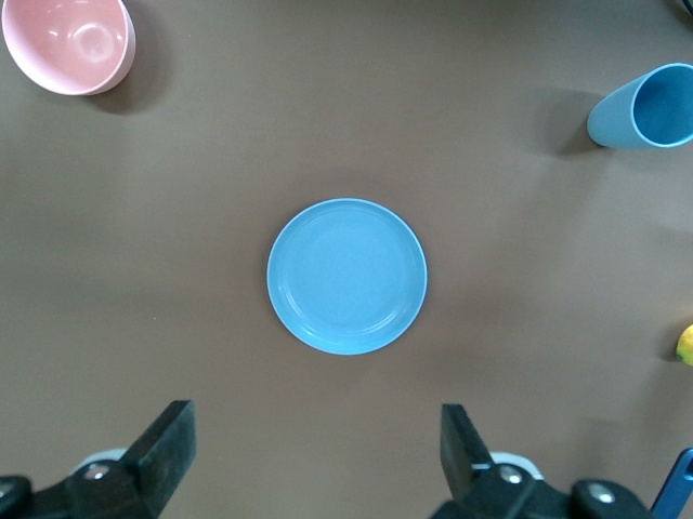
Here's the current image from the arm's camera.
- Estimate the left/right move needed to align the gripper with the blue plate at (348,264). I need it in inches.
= right by 0.5
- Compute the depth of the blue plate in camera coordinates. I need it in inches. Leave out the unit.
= 21.1
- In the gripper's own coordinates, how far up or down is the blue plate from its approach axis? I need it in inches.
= up by 0.5
